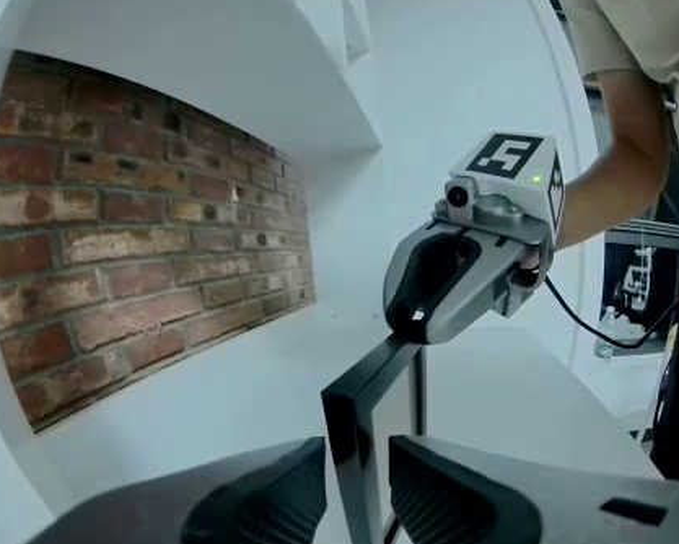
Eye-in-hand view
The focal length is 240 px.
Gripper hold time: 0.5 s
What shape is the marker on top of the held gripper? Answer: The marker is square.
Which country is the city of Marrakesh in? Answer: Marrakesh is in Morocco.
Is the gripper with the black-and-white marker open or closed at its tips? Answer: Closed at the tips
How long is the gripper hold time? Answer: 0.5 s
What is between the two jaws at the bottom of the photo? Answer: Part of a black frame-like object is between the two jaws.
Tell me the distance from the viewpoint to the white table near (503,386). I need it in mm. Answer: 294
